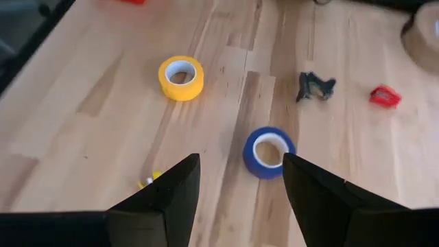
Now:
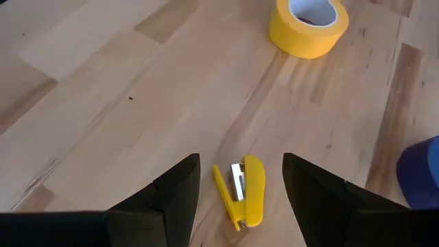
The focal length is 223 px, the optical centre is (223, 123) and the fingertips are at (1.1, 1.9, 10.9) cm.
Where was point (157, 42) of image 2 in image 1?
[93, 115]
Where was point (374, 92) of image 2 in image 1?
[230, 110]
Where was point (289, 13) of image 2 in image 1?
[166, 79]
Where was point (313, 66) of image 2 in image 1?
[192, 103]
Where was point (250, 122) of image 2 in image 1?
[157, 150]
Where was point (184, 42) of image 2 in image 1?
[110, 111]
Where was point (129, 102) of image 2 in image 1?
[85, 159]
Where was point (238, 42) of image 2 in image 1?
[144, 101]
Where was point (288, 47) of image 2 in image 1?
[174, 97]
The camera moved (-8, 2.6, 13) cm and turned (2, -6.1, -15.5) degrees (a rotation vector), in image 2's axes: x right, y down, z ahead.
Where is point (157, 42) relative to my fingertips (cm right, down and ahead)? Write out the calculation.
Same point in image 1: (93, 115)
Lens distortion: small
With the camera's turn undone = (93, 115) rotated by (-2, 6.1, 15.5) degrees = (128, 93)
Shift in y = 93 - 42 = 51 px
Pixels from centre = 93 - 123 = -30 px
Depth = (focal length * move down - pixels from centre * move ahead) / shift = (223 * 2.6 - (-30) * 13) / 51 = (579.8 - (-390)) / 51 = 969.8 / 51 = 19.0 cm
Right of the camera = (x - centre x) * depth / focal length = (157 - 223) * 19.0 / 223 = -5.6 cm
Down from the camera = (y - centre y) * depth / focal length = (42 - 123) * 19.0 / 223 = -6.9 cm
From the fingertips = (right, down, depth) - fingertips = (-5.6, -6.9, 19.0) - (1.1, 1.9, 10.9) = (-6.7, -8.8, 8.1) cm
Between the fingers? no
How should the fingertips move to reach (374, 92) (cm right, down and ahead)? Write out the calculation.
Same point in image 1: (230, 110)
Lens distortion: small
With the camera's turn undone = (230, 110) rotated by (-2, 6.1, 15.5) degrees = (256, 123)
Shift in x = 256 - 374 = -118 px
Pixels from centre = 256 - 223 = 33 px
Depth = (focal length * move right - pixels from centre * move ahead) / shift = (223 * (-8) - 33 * 13) / (-118) = (-1784 - 429) / (-118) = -2213 / (-118) = 18.8 cm
Right of the camera = (x - centre x) * depth / focal length = (374 - 223) * 18.8 / 223 = 12.7 cm
Down from the camera = (y - centre y) * depth / focal length = (92 - 123) * 18.8 / 223 = -2.6 cm
From the fingertips = (right, down, depth) - fingertips = (12.7, -2.6, 18.8) - (1.1, 1.9, 10.9) = (11.6, -4.5, 7.9) cm
Between the fingers? no
